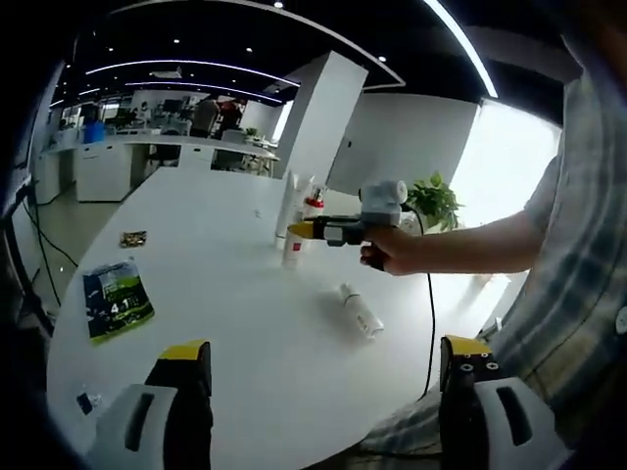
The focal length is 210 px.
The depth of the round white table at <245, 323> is 26 cm.
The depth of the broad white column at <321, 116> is 242 cm.
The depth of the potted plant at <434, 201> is 97 cm.
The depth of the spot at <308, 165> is 278 cm.
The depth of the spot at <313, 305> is 34 cm.
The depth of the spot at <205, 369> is 7 cm.
